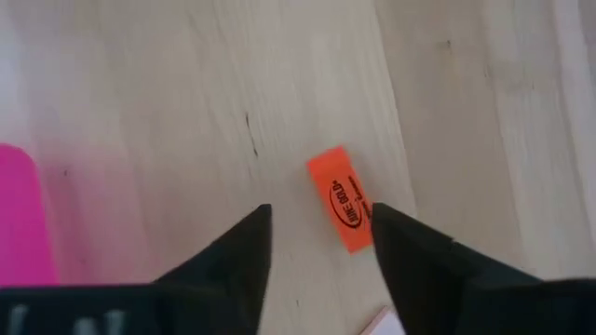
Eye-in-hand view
In this image, the depth of the spot at pixel column 523, row 167 is roughly 14.9 centimetres.
Measured from the camera, the spot at pixel column 522, row 161 is 14.9 centimetres away.
The camera sees the spot at pixel column 388, row 64 at a depth of 15.2 centimetres.
From the lens, the spot at pixel column 396, row 45 is about 15.2 centimetres away.
From the spot at pixel column 366, row 261 to the spot at pixel column 388, row 64 it is 10.1 centimetres.
The direct distance between the spot at pixel column 42, row 149 and the spot at pixel column 522, row 161 works out to 25.5 centimetres.
distance from the spot at pixel column 396, row 45 to the spot at pixel column 523, row 167 is roughly 8.8 centimetres
The estimated depth of the spot at pixel column 366, row 261 from the camera is 15.5 centimetres.
